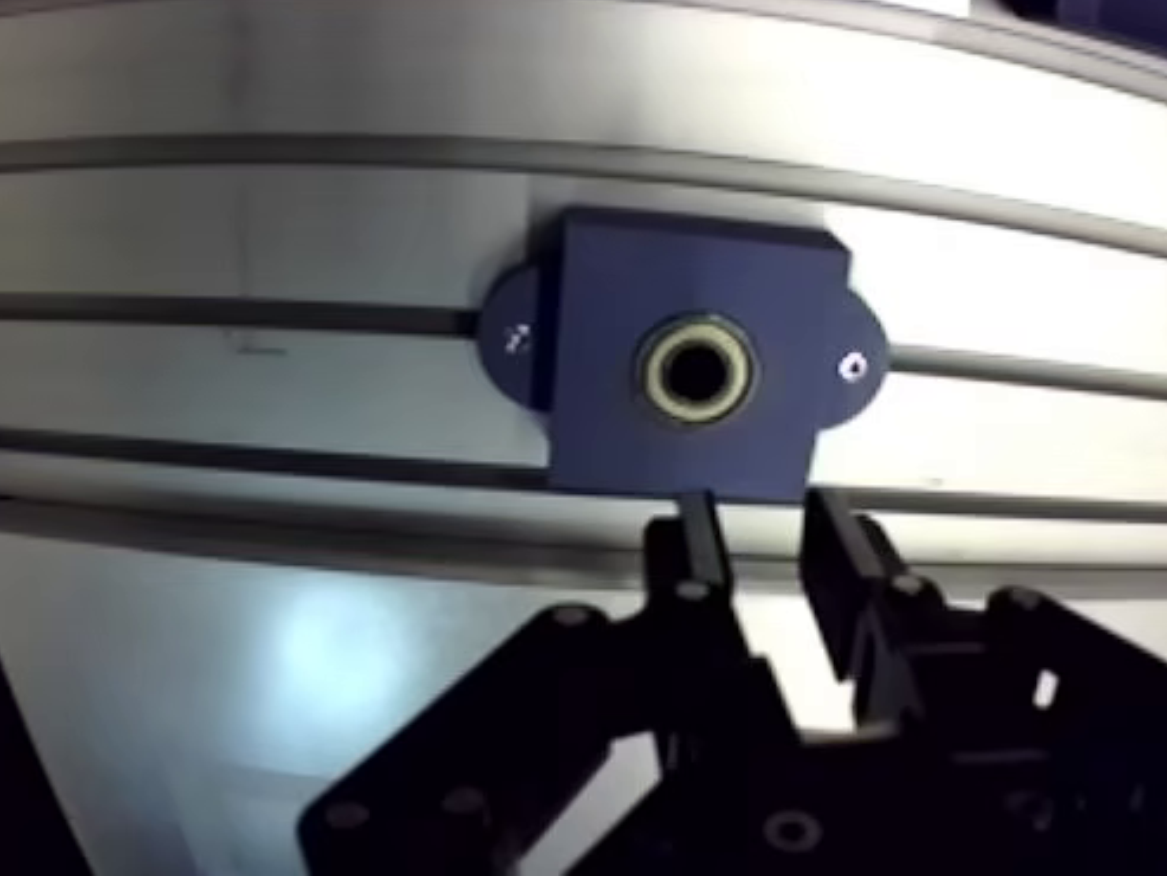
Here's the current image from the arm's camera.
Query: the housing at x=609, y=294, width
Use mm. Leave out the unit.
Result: 79
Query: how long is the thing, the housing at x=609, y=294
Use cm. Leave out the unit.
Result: 12
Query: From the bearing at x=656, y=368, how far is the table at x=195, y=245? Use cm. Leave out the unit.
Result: 14
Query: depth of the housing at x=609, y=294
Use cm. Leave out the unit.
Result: 23
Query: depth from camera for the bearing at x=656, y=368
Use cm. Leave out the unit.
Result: 24
